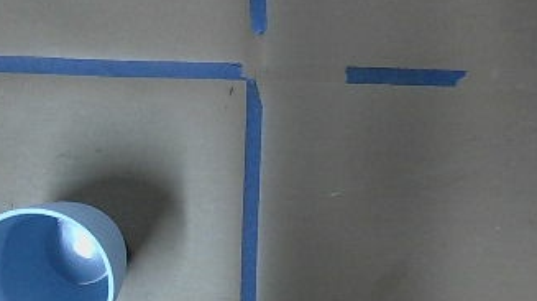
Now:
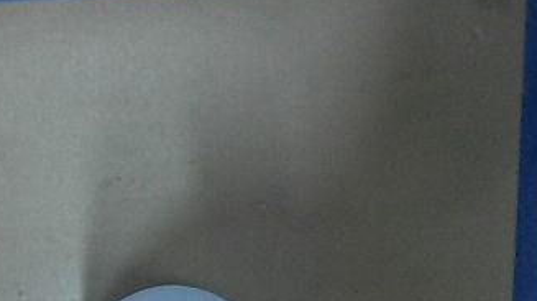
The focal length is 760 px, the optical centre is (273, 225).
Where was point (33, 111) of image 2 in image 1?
[30, 120]
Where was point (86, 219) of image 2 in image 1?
[47, 172]
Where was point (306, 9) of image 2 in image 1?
[152, 88]
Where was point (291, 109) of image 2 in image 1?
[143, 131]
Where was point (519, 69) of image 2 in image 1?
[244, 123]
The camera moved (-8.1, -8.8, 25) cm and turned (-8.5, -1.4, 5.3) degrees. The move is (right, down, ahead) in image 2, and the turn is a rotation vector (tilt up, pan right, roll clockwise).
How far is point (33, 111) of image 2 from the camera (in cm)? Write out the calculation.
In image 1: (30, 120)
Lens distortion: small
Without the rotation = (30, 120) rotated by (8.5, 1.4, -5.3) degrees = (29, 26)
Disparity in y = 26 - 111 = -85 px
Pixels from centre = 26 - 225 = -199 px
Depth = (focal length * move down - pixels from centre * move ahead) / disparity = (760 * (-8.8) - (-199) * 25) / (-85) = (-6688 - (-4975)) / (-85) = -1713 / (-85) = 20.2 cm
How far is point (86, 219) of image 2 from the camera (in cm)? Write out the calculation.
In image 1: (47, 172)
Lens distortion: small
Without the rotation = (47, 172) rotated by (8.5, 1.4, -5.3) degrees = (54, 78)
Disparity in y = 78 - 219 = -141 px
Pixels from centre = 78 - 225 = -147 px
Depth = (focal length * move down - pixels from centre * move ahead) / disparity = (760 * (-8.8) - (-147) * 25) / (-141) = (-6688 - (-3675)) / (-141) = -3013 / (-141) = 21.4 cm
